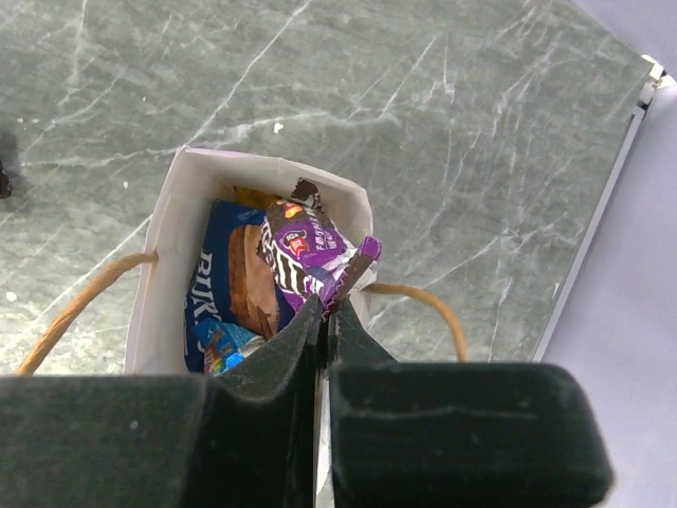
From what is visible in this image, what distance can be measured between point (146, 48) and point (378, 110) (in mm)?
210

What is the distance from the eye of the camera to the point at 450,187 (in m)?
0.418

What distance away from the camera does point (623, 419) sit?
38.1 cm

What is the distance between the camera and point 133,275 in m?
0.362

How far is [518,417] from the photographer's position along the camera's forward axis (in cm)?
3.2

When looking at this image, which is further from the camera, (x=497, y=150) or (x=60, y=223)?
(x=497, y=150)

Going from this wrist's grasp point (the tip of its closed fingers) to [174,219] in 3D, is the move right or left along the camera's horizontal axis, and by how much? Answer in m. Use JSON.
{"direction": "left", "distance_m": 0.078}

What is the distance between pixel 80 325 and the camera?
0.356 metres

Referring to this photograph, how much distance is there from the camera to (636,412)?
14.72 inches

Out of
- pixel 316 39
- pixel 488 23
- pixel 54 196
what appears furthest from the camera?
pixel 488 23

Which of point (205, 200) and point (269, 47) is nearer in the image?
point (205, 200)

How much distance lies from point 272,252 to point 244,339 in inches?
4.81

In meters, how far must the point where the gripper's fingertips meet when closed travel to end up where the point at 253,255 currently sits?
0.114

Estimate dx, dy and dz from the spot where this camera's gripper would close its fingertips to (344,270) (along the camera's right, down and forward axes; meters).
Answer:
(0.002, -0.010, -0.007)

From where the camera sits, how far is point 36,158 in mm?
341

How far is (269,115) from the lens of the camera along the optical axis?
377 mm

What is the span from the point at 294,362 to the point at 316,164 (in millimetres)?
324

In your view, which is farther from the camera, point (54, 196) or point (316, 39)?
point (316, 39)

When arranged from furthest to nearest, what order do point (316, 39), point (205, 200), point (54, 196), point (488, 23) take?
point (488, 23) → point (316, 39) → point (54, 196) → point (205, 200)

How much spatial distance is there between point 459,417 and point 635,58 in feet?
1.866

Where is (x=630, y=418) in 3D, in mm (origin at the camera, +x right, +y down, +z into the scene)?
(260, 153, 375)

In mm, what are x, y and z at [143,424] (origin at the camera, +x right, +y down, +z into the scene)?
(-16, 13, 32)

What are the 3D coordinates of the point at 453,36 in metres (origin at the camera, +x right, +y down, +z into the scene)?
(0.106, -0.212, 0.408)

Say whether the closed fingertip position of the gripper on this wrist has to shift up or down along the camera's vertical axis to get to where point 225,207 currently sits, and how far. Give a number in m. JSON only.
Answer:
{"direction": "up", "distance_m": 0.043}

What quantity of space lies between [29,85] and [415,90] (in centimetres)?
33.4

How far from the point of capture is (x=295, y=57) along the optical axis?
1.241 ft

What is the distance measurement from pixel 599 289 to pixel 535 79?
24.1cm
